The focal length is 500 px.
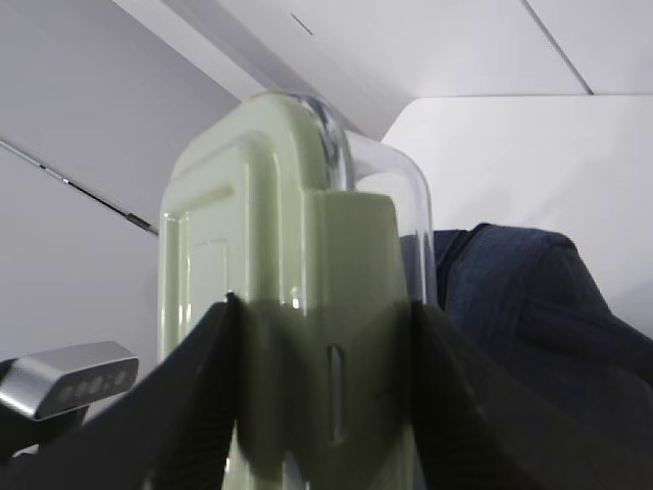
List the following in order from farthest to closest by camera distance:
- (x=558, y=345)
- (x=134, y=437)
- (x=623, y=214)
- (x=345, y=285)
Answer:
(x=623, y=214) → (x=558, y=345) → (x=345, y=285) → (x=134, y=437)

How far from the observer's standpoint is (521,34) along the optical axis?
18.81 inches

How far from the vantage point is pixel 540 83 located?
52.9 centimetres

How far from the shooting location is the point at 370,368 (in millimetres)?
99

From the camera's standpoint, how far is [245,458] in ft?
0.33

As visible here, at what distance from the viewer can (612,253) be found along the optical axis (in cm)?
38.6

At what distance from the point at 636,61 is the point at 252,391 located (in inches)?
17.77

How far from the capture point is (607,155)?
1.452 ft

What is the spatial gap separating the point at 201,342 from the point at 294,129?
4.8 cm

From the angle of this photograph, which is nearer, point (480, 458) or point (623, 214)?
point (480, 458)

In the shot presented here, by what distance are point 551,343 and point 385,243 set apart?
104mm

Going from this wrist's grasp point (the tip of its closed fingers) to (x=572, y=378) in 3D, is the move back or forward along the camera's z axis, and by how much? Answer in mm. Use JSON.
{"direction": "forward", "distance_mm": 57}

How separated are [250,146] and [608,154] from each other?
1.385ft

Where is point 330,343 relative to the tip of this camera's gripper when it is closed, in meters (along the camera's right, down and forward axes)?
(0.001, -0.003, -0.027)

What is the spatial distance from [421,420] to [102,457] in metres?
0.06

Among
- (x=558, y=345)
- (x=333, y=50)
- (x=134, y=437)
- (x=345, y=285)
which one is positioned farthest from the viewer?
(x=333, y=50)

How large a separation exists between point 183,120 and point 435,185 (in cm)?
67.9

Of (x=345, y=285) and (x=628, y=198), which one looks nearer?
(x=345, y=285)

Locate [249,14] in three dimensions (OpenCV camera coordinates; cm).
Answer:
(-13.0, -34.6, 82.5)

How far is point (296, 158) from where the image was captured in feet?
0.34

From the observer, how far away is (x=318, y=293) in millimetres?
95

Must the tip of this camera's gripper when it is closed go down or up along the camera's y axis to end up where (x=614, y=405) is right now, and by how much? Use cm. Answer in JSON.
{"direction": "down", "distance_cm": 3.8}

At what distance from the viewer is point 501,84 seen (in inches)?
22.71

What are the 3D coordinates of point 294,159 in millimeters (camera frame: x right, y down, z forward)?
(-7, -14, 104)

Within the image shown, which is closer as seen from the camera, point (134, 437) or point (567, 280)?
point (134, 437)

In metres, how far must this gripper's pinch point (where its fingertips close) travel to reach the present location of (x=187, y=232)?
0.06

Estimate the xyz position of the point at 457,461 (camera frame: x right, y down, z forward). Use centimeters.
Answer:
(2.0, 3.7, 7.9)
